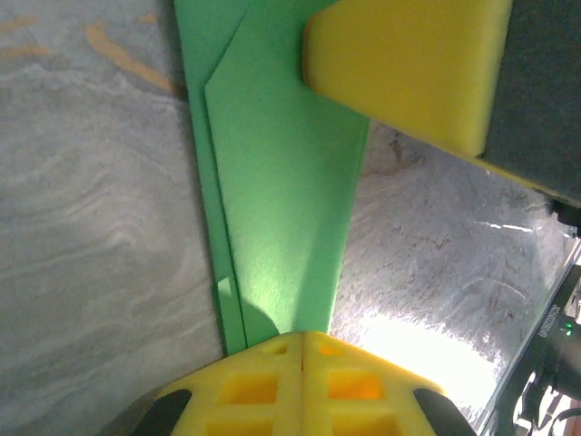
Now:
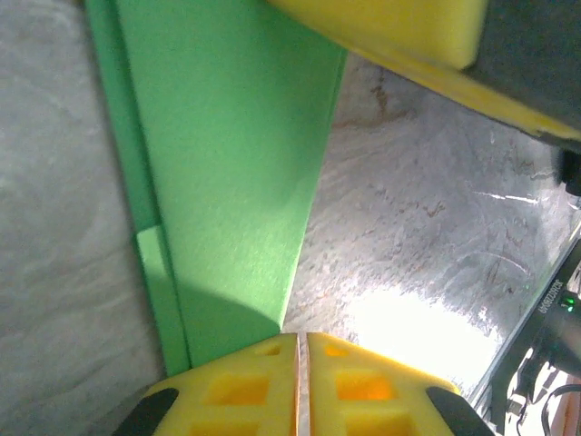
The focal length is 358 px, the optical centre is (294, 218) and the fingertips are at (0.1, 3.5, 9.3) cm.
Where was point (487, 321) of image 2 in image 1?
[490, 345]
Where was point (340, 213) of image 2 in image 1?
[364, 248]
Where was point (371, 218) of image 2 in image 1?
[389, 252]
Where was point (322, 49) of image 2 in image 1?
[351, 118]
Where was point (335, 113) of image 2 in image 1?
[362, 167]
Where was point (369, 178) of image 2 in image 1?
[388, 217]
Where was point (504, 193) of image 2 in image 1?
[501, 223]
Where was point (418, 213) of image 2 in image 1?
[428, 246]
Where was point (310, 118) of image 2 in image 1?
[341, 170]
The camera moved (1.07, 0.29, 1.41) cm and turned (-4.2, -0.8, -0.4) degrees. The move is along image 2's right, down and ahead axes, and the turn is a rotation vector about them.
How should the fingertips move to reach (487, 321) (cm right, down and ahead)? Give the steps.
Match in image 1: (490, 345)
Lens distortion: small
Corrected for the turn = (490, 345) rotated by (4.2, 0.8, 0.4) degrees = (491, 318)
Parallax in x = 491 - 487 = 4 px, too small to triangulate
Depth: about 20.6 cm
Right of the camera = (x - centre x) * depth / focal length = (487 - 294) * 20.6 / 358 = 11.1 cm
Down from the camera = (y - centre y) * depth / focal length = (321 - 218) * 20.6 / 358 = 5.9 cm
From the fingertips = (right, down, depth) - fingertips = (11.1, 5.9, 20.6) - (0.1, 3.5, 9.3) = (11.0, 2.4, 11.3) cm
If I closed now, would that point be between the fingertips? no
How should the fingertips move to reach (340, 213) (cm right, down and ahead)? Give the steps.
Match in image 1: (364, 248)
Lens distortion: small
Corrected for the turn = (364, 248) rotated by (4.2, 0.8, 0.4) degrees = (369, 222)
Parallax in x = 369 - 340 = 29 px
Pixels from centre = 369 - 294 = 75 px
Depth = (focal length * move right - pixels from centre * move ahead) / parallax = (358 * 1.07 - 75 * 1.41) / 29 = (383.06 - 105.75) / 29 = 277.31 / 29 = 9.6 cm
Right of the camera = (x - centre x) * depth / focal length = (340 - 294) * 9.6 / 358 = 1.2 cm
Down from the camera = (y - centre y) * depth / focal length = (213 - 218) * 9.6 / 358 = -0.1 cm
From the fingertips = (right, down, depth) - fingertips = (1.2, -0.1, 9.6) - (0.1, 3.5, 9.3) = (1.1, -3.6, 0.3) cm
If I closed now, would that point be between the fingertips? no
